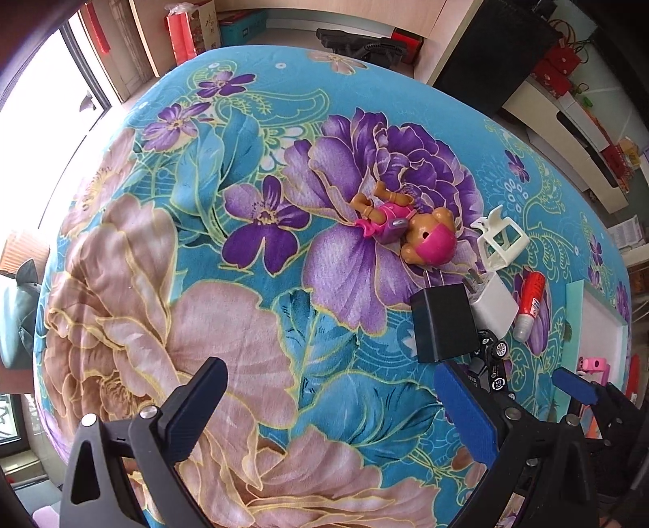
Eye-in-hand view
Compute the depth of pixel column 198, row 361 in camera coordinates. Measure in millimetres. 146 mm
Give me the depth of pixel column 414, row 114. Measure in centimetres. 21.4 cm
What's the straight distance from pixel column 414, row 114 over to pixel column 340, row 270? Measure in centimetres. 20.1 cm
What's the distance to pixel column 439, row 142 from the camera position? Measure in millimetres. 211 mm
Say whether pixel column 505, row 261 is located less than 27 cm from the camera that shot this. Yep
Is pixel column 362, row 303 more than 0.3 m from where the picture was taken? Nope
